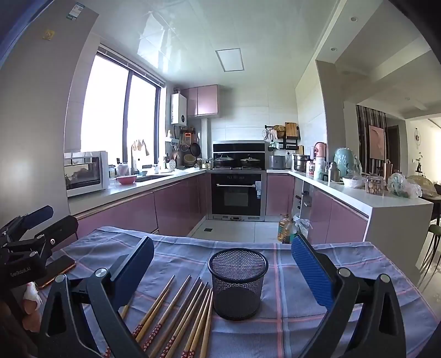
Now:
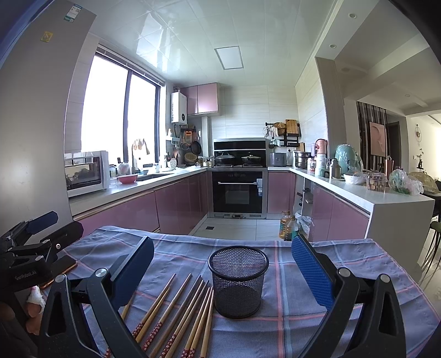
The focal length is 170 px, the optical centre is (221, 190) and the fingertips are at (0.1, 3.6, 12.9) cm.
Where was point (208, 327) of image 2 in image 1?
[207, 329]
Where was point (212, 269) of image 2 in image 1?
[212, 271]
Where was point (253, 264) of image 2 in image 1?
[252, 267]
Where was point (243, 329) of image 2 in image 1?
[243, 331]
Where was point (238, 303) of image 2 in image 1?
[237, 304]
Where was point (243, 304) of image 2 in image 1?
[242, 306]
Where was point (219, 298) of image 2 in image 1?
[218, 299]
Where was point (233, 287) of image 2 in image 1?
[232, 289]
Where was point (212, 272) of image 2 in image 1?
[212, 274]
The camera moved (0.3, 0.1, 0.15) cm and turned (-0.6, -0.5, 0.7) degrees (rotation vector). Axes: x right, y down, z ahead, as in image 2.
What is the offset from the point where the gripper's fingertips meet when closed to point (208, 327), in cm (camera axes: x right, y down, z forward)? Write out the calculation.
Match in image 1: (207, 329)
Lens distortion: too large to triangulate
Estimated depth ≈ 19.0 cm
Right of the camera ≈ -2.0 cm
Down from the camera ≈ 20.4 cm
From the fingertips = (right, down, depth) - fingertips = (-2.0, 20.4, 19.0) - (0.1, 3.6, 12.9) = (-2.1, 16.8, 6.1) cm
Between the fingers? no
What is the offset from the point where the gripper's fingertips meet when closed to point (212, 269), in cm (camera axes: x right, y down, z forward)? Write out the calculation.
Match in image 1: (212, 271)
Lens distortion: small
With the camera's turn undone = (212, 271) rotated by (0.6, 0.5, -0.7) degrees = (215, 269)
Disparity in x = 215 - 212 = 3 px, too small to triangulate
Estimated depth ≈ 21.6 cm
Right of the camera ≈ -1.2 cm
Down from the camera ≈ 10.9 cm
From the fingertips = (right, down, depth) - fingertips = (-1.2, 10.9, 21.6) - (0.1, 3.6, 12.9) = (-1.3, 7.3, 8.7) cm
Between the fingers? no
